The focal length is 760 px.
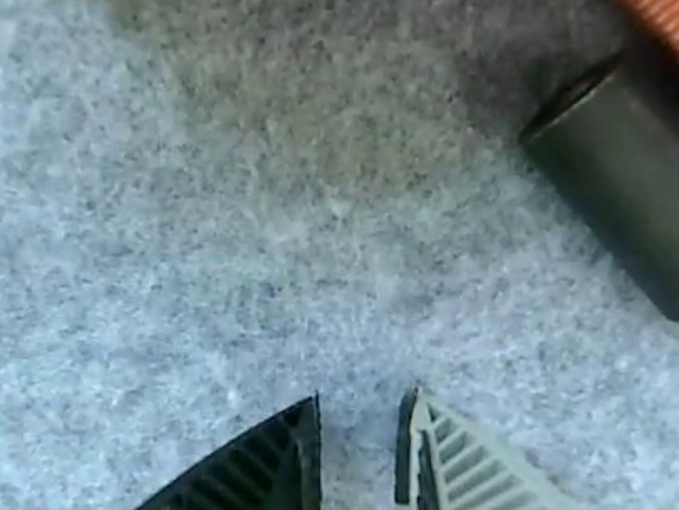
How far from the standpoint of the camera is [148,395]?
119mm

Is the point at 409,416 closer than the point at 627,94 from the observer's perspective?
No

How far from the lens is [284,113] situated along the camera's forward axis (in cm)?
10.9

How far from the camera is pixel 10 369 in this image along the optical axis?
0.120 meters

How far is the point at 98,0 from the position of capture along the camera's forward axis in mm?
109

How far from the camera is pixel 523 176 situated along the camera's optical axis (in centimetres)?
10.8

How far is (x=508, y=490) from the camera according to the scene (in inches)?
3.76

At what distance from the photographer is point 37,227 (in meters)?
0.115

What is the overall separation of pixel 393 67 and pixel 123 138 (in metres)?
0.040

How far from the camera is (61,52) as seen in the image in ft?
0.362

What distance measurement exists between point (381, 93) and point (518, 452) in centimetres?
5.8

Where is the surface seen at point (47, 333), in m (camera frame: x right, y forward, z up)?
(-0.045, 0.118, -0.012)

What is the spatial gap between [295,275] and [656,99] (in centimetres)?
5.4

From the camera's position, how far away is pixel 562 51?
0.104 meters

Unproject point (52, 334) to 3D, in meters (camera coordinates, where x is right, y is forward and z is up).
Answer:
(-0.044, 0.118, -0.012)

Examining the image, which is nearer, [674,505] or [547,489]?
[547,489]

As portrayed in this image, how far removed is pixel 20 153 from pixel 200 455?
0.053m

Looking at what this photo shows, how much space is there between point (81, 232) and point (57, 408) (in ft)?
0.096

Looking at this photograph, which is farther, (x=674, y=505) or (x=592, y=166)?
(x=674, y=505)

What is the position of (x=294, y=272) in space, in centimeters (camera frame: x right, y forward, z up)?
(-0.7, 11.3, -0.3)
